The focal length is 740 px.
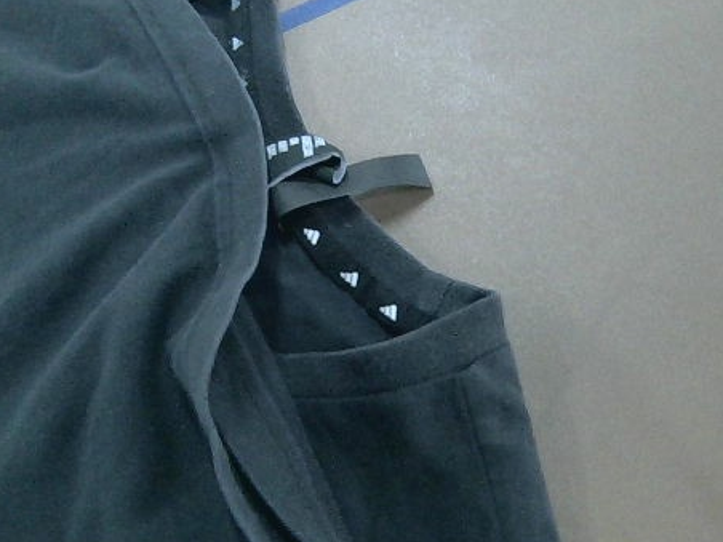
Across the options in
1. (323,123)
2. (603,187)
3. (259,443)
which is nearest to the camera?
(259,443)

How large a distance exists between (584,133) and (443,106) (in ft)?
0.17

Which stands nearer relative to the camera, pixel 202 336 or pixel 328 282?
pixel 202 336

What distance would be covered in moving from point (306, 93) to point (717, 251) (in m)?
0.15

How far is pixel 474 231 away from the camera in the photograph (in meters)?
0.25

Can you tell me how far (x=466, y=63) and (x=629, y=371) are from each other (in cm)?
12.7

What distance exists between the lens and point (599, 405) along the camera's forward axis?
0.710 feet

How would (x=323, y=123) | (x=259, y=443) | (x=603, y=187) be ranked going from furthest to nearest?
(x=323, y=123)
(x=603, y=187)
(x=259, y=443)

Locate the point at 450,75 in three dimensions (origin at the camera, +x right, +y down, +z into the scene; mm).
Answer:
(33, -72, 275)

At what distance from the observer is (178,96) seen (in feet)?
0.90

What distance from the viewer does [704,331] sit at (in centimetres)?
22.0

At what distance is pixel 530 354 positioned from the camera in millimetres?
227

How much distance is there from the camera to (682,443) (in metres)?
0.21

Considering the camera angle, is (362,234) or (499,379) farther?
(362,234)

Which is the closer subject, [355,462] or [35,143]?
[355,462]

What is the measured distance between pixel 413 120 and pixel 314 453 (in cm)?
12.4

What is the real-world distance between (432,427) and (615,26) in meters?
0.16

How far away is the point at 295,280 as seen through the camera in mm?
246

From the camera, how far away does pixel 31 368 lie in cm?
24.4

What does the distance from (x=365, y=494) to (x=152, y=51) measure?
0.18 meters

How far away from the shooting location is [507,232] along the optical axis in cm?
24.5

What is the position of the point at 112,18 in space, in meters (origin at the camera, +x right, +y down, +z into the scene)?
(-0.098, -0.100, 0.294)

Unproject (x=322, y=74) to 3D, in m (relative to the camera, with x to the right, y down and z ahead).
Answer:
(-0.015, -0.076, 0.288)
